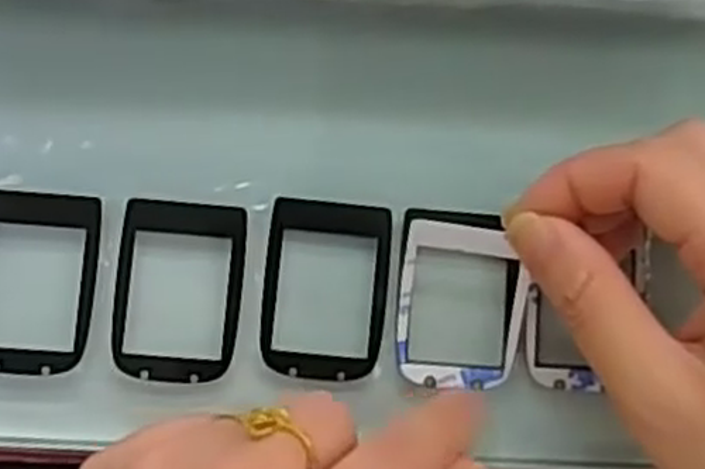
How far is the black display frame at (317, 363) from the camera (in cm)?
29.3
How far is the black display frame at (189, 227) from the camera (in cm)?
29.0
